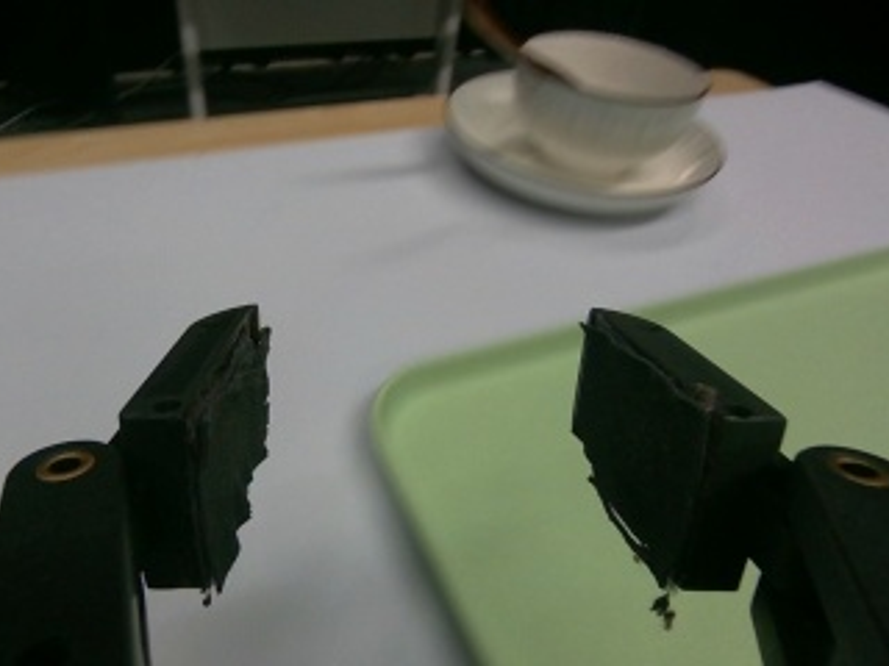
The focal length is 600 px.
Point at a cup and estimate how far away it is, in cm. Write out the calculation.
Pixel: (576, 115)
Edges: (515, 83), (690, 127)
Apparent span = sqrt((690 - 515)^2 + (127 - 83)^2) = 180 px
Real span ≈ 10.4 cm
Distance = focal length * real span / apparent span = 600 * 10.4 / 180 = 34.7 cm
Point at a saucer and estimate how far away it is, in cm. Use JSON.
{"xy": [507, 170], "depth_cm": 35.3}
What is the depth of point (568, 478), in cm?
22.6
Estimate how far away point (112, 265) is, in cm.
30.5
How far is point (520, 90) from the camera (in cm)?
37.0
